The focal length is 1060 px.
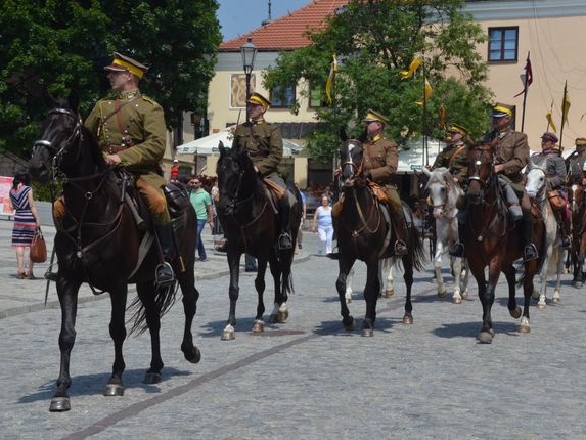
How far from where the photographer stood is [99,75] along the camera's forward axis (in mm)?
45549

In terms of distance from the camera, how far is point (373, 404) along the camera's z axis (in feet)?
26.9

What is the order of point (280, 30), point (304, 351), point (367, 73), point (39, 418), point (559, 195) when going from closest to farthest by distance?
1. point (39, 418)
2. point (304, 351)
3. point (559, 195)
4. point (367, 73)
5. point (280, 30)

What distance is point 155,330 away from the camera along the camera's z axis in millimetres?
9423

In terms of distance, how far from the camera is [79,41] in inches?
1737

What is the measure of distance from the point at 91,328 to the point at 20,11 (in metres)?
32.9

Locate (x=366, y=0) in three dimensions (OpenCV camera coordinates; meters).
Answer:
(3.08, -9.17, 44.31)

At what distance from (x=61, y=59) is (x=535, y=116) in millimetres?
21720

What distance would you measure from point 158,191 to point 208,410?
2024 mm

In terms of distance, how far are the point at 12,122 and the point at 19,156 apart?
1955 millimetres

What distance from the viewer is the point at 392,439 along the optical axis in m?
7.00

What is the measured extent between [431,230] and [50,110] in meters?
12.6

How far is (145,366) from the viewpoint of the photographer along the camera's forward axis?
10.1 m

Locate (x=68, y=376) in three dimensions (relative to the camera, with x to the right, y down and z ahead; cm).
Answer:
(-168, 116, 793)

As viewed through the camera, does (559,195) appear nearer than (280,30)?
Yes

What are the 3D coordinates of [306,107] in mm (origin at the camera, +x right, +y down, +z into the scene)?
(668, -5628, 53308)

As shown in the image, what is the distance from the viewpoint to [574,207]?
2091cm

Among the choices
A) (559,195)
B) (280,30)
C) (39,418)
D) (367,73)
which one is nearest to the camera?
(39,418)

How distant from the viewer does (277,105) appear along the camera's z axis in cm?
5355

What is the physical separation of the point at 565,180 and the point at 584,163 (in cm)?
506

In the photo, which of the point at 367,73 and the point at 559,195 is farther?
the point at 367,73

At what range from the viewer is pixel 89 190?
8.29 meters
